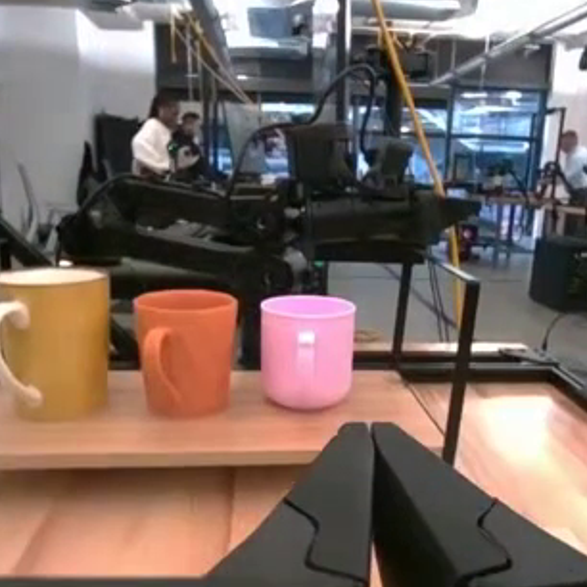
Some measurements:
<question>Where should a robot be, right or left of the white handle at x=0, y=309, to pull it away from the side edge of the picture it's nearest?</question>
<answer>right</answer>
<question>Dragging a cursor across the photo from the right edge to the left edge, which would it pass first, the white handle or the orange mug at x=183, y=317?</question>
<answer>the orange mug</answer>
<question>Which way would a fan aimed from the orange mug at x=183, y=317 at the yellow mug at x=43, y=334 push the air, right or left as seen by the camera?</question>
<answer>left</answer>
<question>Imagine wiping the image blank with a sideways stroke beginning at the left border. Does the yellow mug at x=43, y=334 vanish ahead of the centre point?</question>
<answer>yes</answer>
